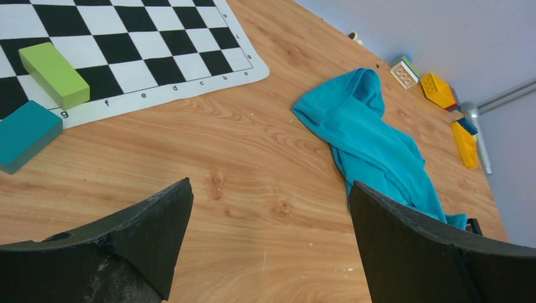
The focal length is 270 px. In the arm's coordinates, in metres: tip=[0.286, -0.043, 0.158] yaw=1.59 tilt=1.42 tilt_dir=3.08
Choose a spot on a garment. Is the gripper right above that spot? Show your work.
Garment: pixel (339, 110)
Where the gripper would land: (188, 236)
Gap right in the picture ≈ 0.205 m
Gap up in the picture ≈ 0.223 m
Picture right, in the arm's axes = (cos(yaw), sin(yaw)) = (cos(1.59), sin(1.59)) = (-0.019, 1.000)
Picture up, in the arm's axes = (-sin(yaw), cos(yaw)) = (-1.000, -0.019)
Move = gap right × picture right + gap up × picture up = 0.205 × (-0.019, 1.000) + 0.223 × (-1.000, -0.019) = (-0.227, 0.201) m
Target = tip + move = (0.286, -0.043) + (-0.227, 0.201) = (0.059, 0.158) m
Distance to move = √((-0.227)² + 0.201²) = 0.303 m
Lined up (within 0.02 m)? 0.303 ≥ 0.02, so no
